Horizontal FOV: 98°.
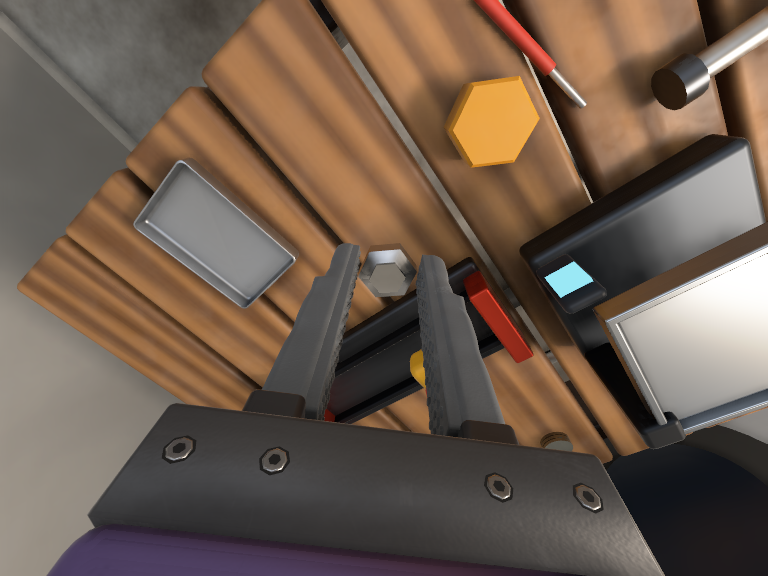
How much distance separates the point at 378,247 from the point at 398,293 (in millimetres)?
26

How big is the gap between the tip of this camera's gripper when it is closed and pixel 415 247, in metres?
0.175

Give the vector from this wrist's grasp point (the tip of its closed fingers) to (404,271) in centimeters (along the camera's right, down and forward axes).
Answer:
(0.8, 0.4, -0.3)

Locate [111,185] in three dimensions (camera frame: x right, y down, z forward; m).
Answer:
(-0.257, -0.097, 0.314)

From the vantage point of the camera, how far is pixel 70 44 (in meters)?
0.910

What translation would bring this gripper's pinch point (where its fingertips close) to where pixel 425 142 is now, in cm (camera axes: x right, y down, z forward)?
(3.3, -11.4, 12.0)

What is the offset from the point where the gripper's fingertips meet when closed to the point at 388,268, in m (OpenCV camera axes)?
(0.000, 0.002, -0.007)

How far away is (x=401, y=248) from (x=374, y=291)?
2.6 cm

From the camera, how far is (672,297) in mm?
207

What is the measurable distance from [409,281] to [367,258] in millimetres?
24

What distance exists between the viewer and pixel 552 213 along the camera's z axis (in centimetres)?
31.7

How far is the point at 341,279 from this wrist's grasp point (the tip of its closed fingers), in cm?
4.4

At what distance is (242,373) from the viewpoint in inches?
17.57

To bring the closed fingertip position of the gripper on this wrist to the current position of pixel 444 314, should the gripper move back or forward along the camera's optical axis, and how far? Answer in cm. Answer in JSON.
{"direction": "back", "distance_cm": 5.1}

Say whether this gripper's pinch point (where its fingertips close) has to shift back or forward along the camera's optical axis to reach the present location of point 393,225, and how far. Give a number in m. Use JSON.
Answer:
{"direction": "forward", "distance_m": 0.159}

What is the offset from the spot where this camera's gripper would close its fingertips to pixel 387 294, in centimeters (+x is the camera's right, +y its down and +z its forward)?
(-0.1, 1.5, 0.6)

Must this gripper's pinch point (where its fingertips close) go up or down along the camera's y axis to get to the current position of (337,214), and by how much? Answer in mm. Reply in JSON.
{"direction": "up", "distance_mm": 59}

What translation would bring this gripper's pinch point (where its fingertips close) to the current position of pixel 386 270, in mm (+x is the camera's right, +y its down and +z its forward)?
(-1, 3, -6)

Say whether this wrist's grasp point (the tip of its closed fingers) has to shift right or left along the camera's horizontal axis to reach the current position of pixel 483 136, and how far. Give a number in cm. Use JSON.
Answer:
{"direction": "right", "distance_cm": 7.4}

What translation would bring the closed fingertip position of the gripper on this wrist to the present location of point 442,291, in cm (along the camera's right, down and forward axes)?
(2.1, 1.3, -3.7)
